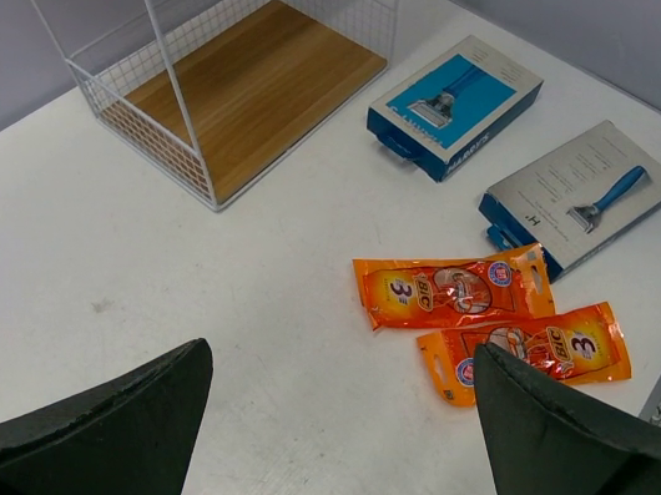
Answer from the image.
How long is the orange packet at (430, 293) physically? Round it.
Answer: 18 centimetres
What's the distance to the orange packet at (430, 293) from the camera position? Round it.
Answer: 46 centimetres
